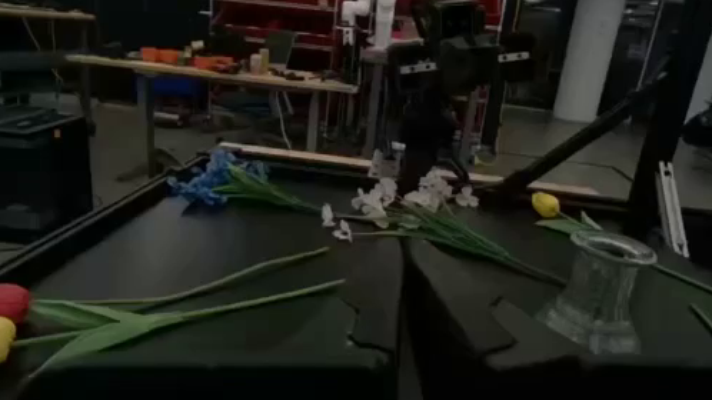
Operator: Is the spot at (176, 185) less than 1 meter from the camera? Reply YES or NO.
Robot: YES
Operator: How far off is the spot at (565, 20) from whoever took this picture (metres)?
Robot: 5.032
Operator: dist the spot at (516, 317) to the spot at (649, 300) (metres)?
Robot: 0.542
Operator: Which is nearer to the camera, would you say: the spot at (35, 52) or the spot at (571, 255)?
Robot: spot at (571, 255)
